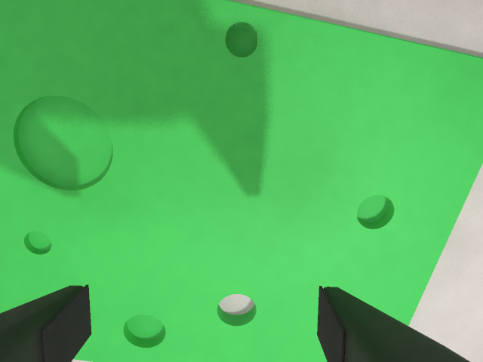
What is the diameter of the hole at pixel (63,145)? 41 millimeters.
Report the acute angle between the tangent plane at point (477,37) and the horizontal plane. 0°.
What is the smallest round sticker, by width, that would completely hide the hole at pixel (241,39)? 13 millimeters.
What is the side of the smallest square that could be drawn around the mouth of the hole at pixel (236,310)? 20 millimeters.
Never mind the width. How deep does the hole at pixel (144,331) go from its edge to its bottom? 6 millimeters.
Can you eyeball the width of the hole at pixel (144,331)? 22 millimeters.
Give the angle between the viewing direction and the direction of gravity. 20°.
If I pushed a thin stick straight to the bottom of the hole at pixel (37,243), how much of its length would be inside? 4 millimeters.
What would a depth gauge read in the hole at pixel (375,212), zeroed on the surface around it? 7 millimeters.
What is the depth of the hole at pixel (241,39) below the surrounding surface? 6 millimeters.
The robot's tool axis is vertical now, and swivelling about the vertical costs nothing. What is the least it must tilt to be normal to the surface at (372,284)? 0°.
